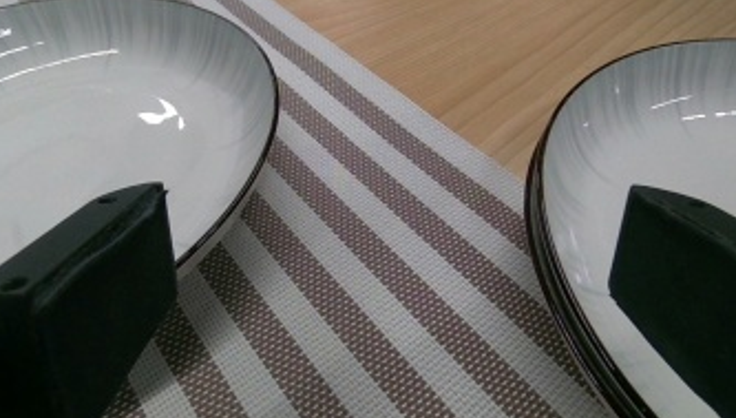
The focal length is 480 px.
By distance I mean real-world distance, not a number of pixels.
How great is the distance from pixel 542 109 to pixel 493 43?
0.178 feet

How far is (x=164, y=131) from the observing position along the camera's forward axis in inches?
7.82

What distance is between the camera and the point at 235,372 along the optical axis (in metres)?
0.140

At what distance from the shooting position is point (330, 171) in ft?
0.624

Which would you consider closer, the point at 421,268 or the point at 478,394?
the point at 478,394

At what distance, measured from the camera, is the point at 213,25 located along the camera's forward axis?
20.4 cm

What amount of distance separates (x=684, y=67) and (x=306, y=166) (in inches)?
5.78

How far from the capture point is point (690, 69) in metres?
0.178

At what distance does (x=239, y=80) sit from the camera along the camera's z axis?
195 mm

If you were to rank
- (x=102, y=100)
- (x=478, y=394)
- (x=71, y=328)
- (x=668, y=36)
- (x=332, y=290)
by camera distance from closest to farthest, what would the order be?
(x=71, y=328)
(x=478, y=394)
(x=332, y=290)
(x=102, y=100)
(x=668, y=36)

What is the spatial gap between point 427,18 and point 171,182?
16.2cm

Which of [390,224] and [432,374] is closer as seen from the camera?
[432,374]

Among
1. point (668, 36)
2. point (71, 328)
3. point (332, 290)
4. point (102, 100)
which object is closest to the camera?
point (71, 328)

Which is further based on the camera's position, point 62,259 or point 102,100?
point 102,100

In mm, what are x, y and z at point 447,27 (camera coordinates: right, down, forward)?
(42, -97, 255)

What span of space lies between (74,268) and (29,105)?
183mm

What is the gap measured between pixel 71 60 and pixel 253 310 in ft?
0.508

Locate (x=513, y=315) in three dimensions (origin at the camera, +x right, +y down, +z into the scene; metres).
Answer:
(0.046, 0.034, 0.152)

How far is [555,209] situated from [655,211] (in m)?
0.056

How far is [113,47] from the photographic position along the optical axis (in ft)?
0.715

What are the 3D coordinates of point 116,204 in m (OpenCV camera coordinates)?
(-0.044, -0.001, 0.082)

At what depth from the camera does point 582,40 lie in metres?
0.247

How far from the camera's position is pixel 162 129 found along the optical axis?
0.200 meters
